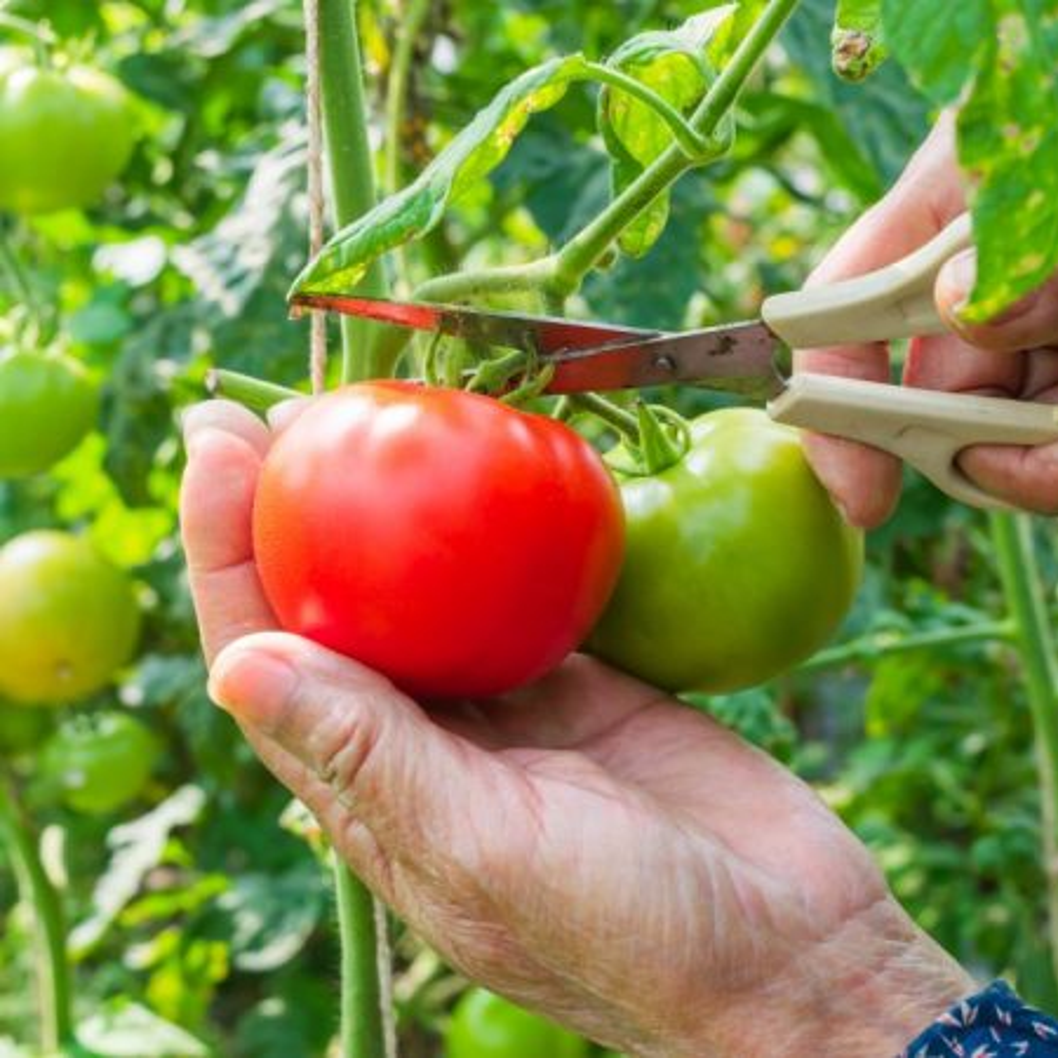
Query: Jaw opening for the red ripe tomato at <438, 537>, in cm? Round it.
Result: 7
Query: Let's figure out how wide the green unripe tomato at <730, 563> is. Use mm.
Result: 62
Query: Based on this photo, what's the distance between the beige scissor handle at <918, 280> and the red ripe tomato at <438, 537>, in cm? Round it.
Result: 11
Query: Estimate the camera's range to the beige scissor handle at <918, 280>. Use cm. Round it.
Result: 54
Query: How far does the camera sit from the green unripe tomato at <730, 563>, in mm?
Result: 578
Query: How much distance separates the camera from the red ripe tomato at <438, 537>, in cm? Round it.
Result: 53
